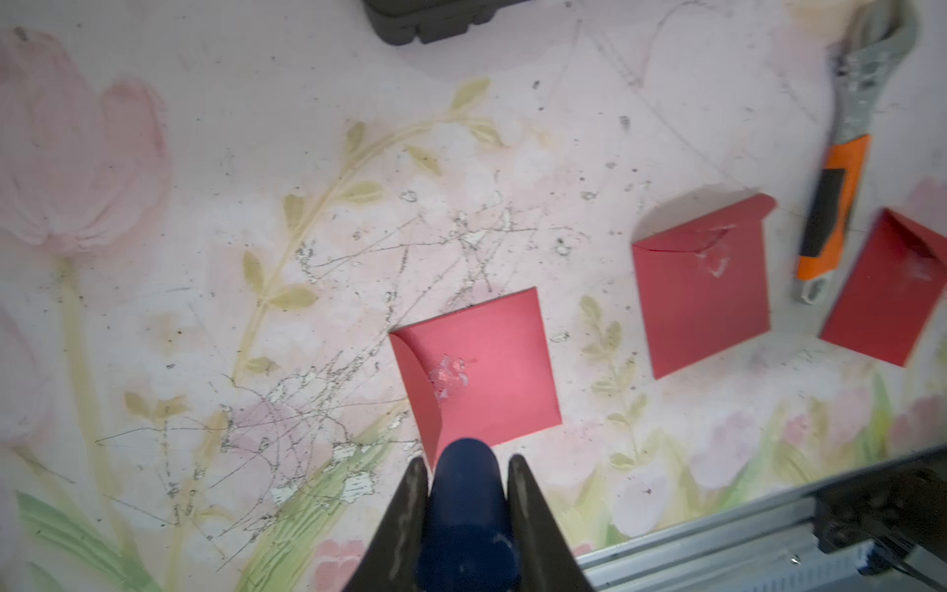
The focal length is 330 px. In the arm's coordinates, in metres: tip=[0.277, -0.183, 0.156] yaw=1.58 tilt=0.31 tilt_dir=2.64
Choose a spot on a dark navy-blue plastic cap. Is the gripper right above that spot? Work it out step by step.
Dark navy-blue plastic cap: at (464, 512)
Where the gripper would land: (467, 476)
Gap right in the image ≈ -0.004 m
Gap up in the image ≈ 0.006 m, ignoring height (the point only appears below the landing spot because of the viewpoint)
Image right, in the arm's axes = (cos(yaw), sin(yaw)) = (cos(1.58), sin(1.58)) = (-0.009, 1.000)
Image up, in the arm's axes = (-sin(yaw), cos(yaw)) = (-1.000, -0.009)
Move = gap right * image right + gap up * image up = -0.004 * (-0.009, 1.000) + 0.006 * (-1.000, -0.009) = (-0.006, -0.004) m
Goal = tip + move = (0.277, -0.183) + (-0.006, -0.004) = (0.271, -0.187) m
Distance to move = sqrt((-0.006)^2 + (-0.004)^2) = 0.007 m
Lined up (within 0.02 m)? 0.007 < 0.02, so yes
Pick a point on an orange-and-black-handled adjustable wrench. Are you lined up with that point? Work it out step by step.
Orange-and-black-handled adjustable wrench: at (830, 215)
Where the gripper would land: (467, 476)
Gap right in the image ≈ 0.296 m
Gap up in the image ≈ 0.068 m
Image right, in the arm's axes = (cos(yaw), sin(yaw)) = (cos(1.58), sin(1.58)) = (-0.009, 1.000)
Image up, in the arm's axes = (-sin(yaw), cos(yaw)) = (-1.000, -0.009)
Move = gap right * image right + gap up * image up = 0.296 * (-0.009, 1.000) + 0.068 * (-1.000, -0.009) = (-0.071, 0.295) m
Goal = tip + move = (0.277, -0.183) + (-0.071, 0.295) = (0.206, 0.112) m
Distance to move = sqrt((-0.071)^2 + 0.295^2) = 0.303 m
Lined up (within 0.02 m)? 0.303 >= 0.02, so no
